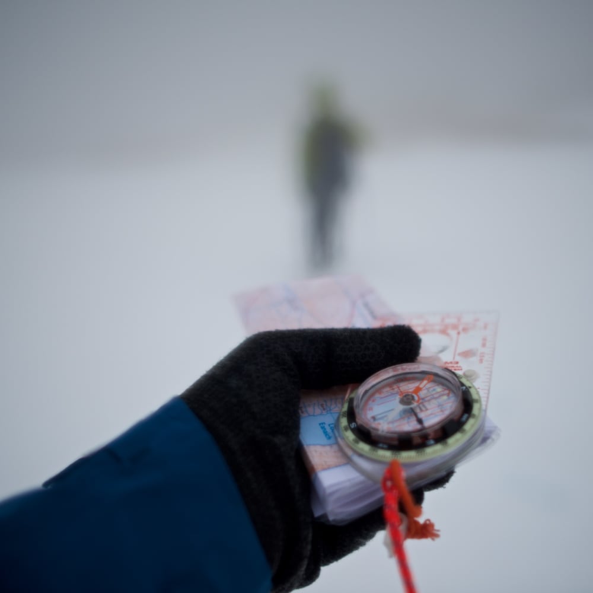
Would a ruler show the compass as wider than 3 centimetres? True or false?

true

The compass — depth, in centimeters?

35.5

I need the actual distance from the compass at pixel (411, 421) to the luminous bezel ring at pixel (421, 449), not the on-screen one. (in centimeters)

1.8

